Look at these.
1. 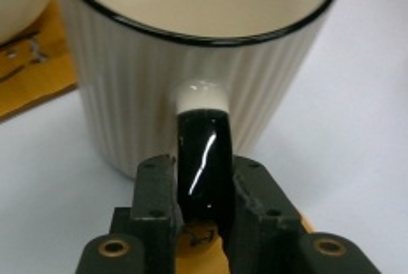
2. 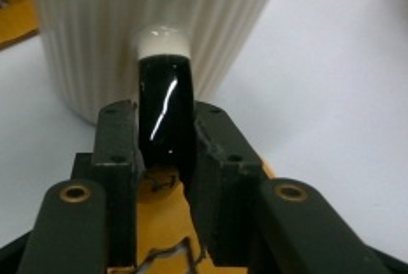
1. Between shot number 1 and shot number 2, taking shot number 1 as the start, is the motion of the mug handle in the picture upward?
yes
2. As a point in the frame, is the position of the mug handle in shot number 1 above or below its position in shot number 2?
below
